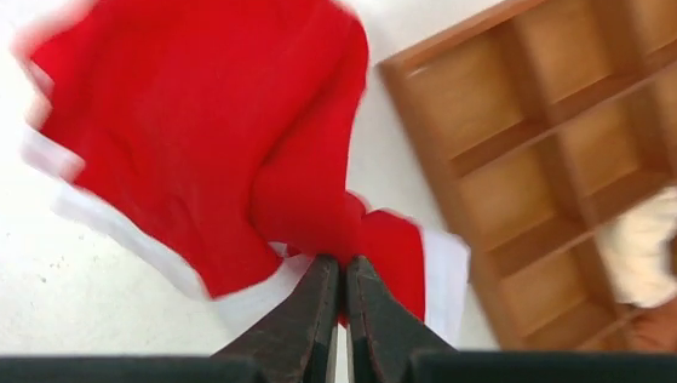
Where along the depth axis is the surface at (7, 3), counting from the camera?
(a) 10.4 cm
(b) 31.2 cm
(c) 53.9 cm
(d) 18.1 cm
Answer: b
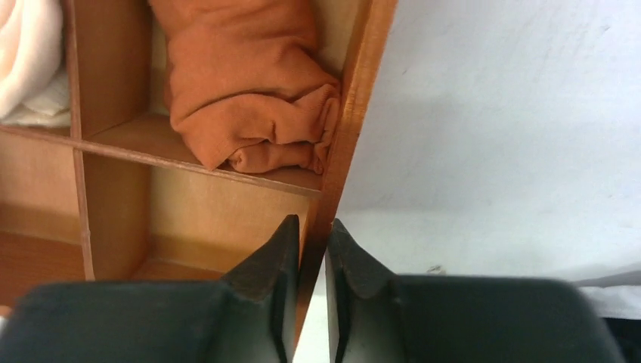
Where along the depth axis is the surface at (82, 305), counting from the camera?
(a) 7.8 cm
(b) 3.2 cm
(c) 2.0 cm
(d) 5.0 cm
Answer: b
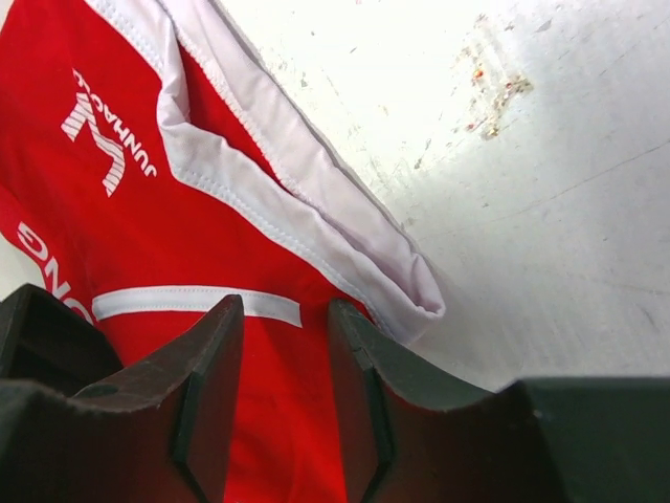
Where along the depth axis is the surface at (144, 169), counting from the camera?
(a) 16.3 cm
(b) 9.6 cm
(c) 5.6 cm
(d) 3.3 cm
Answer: a
